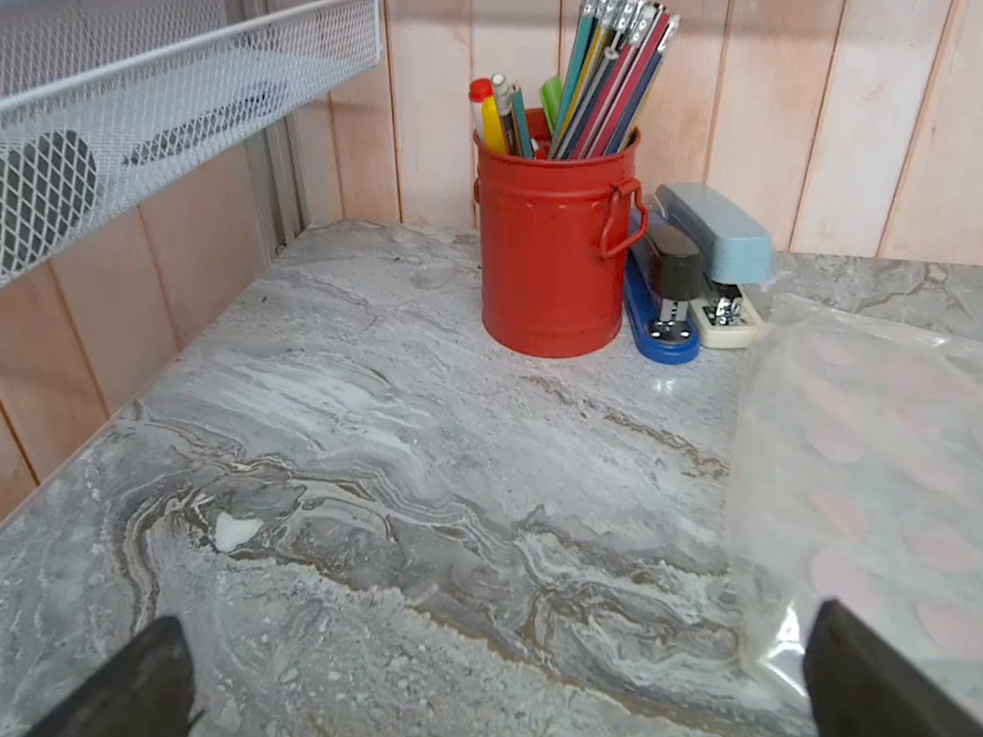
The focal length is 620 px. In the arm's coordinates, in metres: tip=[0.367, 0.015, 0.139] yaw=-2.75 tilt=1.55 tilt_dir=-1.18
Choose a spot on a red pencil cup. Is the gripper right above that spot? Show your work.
Red pencil cup: at (554, 250)
Going straight down, the gripper lands: below the picture
Error right in the picture ~ 0.030 m
Error up in the picture ~ 0.237 m
Picture right, in the arm's axes = (cos(yaw), sin(yaw)) = (cos(-2.75), sin(-2.75)) = (-0.924, -0.382)
Picture up, in the arm's axes = (-sin(yaw), cos(yaw)) = (0.382, -0.924)
Move = error right * picture right + error up * picture up = 0.030 * (-0.924, -0.382) + 0.237 * (0.382, -0.924) = (0.063, -0.230) m
Goal = tip + move = (0.367, 0.015) + (0.063, -0.230) = (0.430, -0.215) m
Length of the move = sqrt(0.063**2 + (-0.230)**2) = 0.238 m
Lined up (within 0.02 m)? 0.238 >= 0.02, so no
